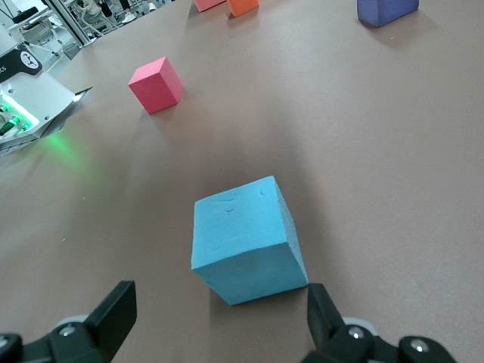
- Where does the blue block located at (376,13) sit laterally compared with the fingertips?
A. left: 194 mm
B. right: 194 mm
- B
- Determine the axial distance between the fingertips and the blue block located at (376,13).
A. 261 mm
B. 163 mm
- A
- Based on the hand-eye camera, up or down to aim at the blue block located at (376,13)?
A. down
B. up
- B
